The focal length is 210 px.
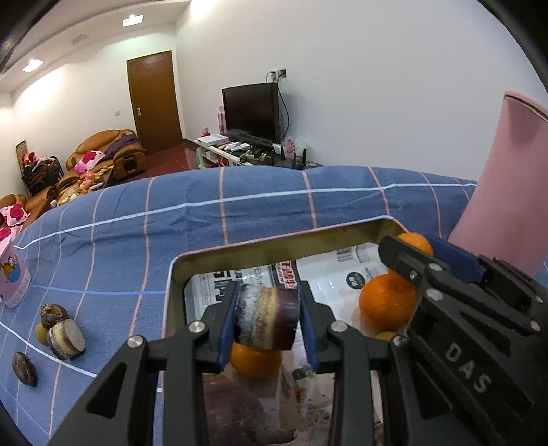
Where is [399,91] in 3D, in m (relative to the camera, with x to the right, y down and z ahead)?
(0.615, -0.667, 0.660)

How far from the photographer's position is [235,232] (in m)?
0.206

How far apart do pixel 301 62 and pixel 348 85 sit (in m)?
0.405

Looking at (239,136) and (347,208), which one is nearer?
(347,208)

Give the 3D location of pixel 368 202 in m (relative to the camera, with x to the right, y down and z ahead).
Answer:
(0.110, -0.035, 0.210)

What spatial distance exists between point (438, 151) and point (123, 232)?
3.572 ft

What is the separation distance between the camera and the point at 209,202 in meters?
0.209

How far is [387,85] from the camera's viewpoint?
696 mm

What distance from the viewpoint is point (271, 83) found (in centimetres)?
112.4

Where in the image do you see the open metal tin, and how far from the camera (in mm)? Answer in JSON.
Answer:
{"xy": [239, 254], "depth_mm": 166}

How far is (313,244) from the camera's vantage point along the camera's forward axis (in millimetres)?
181

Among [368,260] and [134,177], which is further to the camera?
[134,177]

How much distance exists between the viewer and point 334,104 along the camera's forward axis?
101.1cm

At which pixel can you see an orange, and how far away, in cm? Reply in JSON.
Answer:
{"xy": [255, 360], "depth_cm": 10.1}

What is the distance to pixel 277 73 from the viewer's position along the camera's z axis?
3.921 ft

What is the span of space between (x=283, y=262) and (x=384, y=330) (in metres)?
0.105

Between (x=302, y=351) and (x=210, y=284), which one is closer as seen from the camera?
(x=302, y=351)

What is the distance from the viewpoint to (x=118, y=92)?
240.9 cm

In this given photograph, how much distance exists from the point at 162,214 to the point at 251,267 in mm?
113

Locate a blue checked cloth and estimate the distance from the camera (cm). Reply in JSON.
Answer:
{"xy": [137, 233], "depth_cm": 20.2}
